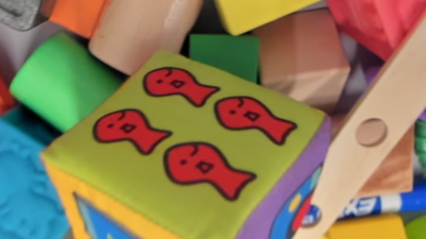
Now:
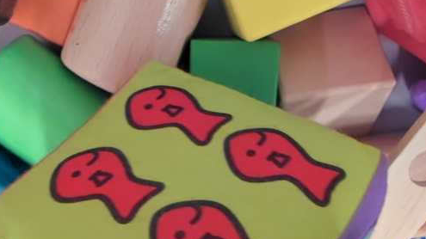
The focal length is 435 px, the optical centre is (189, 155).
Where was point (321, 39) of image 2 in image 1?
[293, 34]
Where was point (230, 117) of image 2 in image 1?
[218, 88]
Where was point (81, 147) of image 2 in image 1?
[112, 109]
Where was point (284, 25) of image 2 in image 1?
[261, 23]
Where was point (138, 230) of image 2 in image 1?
[156, 159]
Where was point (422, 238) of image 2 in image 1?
[377, 197]
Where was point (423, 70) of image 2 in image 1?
[374, 60]
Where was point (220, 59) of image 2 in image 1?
[213, 49]
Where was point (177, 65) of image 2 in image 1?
[180, 53]
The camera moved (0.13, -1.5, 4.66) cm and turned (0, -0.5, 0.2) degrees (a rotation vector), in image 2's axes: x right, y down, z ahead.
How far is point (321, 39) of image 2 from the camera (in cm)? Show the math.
In image 1: (293, 34)
Lens distortion: small
With the camera's turn undone = (293, 34) rotated by (0, 0.5, -0.2) degrees = (297, 33)
Disparity in x = 297 - 321 = -24 px
Pixels from centre = 297 - 189 = 108 px
Depth = (focal length * move right - pixels from centre * move ahead) / disparity = (435 * 0.13 - 108 * 4.66) / (-24) = (56.55 - 503.28) / (-24) = -446.73 / (-24) = 18.6 cm
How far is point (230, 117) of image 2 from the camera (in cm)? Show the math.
In image 1: (218, 88)
Lens distortion: small
With the camera's turn undone = (218, 88) rotated by (0, 0.5, -0.2) degrees = (222, 88)
Disparity in y = 88 - 117 = -29 px
Pixels from centre = 88 - 155 = -67 px
Depth = (focal length * move down - pixels from centre * move ahead) / disparity = (435 * (-1.5) - (-67) * 4.66) / (-29) = (-652.5 - (-312.22)) / (-29) = -340.28 / (-29) = 11.7 cm
